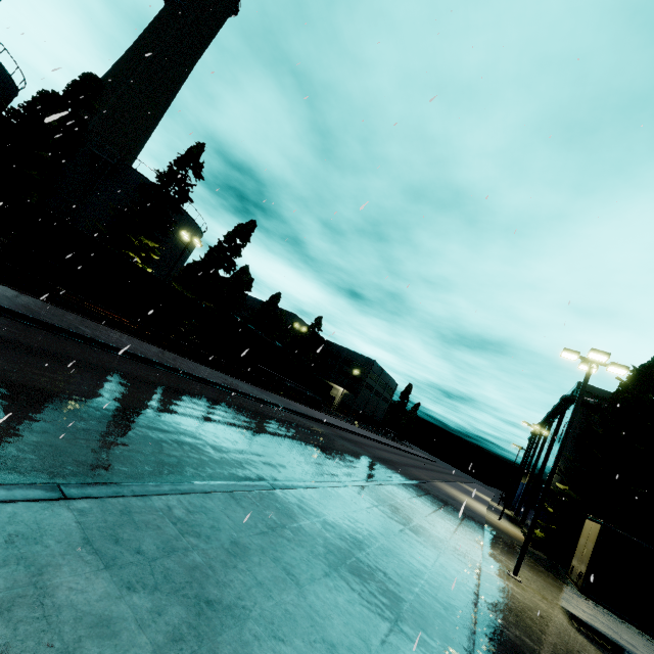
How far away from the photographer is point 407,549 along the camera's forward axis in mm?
9305

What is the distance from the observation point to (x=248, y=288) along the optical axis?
75375 millimetres

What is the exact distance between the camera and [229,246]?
40562 mm

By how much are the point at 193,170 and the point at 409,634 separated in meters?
38.1

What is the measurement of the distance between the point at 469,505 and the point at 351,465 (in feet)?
56.2

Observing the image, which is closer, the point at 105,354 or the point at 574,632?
the point at 574,632

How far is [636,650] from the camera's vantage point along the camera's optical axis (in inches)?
481

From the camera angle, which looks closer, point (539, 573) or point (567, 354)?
point (567, 354)

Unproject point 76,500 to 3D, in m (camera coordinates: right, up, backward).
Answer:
(-3.34, -2.30, -4.35)

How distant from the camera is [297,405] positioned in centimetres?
3775

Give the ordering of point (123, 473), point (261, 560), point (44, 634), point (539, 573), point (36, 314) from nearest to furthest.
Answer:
point (44, 634)
point (261, 560)
point (123, 473)
point (36, 314)
point (539, 573)

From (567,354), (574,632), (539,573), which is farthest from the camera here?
(539,573)

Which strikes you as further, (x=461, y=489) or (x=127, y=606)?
(x=461, y=489)

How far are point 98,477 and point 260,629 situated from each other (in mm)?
3672

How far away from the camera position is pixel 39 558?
129 inches

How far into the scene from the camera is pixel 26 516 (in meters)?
3.69

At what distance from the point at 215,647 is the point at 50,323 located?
14.5 m

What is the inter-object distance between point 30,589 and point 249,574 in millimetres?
2645

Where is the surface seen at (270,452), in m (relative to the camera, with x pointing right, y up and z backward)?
(-2.23, -4.92, -12.86)

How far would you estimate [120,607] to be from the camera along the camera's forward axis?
3.23 metres

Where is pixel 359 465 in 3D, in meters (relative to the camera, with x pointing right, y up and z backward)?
(2.06, -8.85, -20.91)

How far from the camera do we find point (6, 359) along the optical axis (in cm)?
833

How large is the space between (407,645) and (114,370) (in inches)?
493
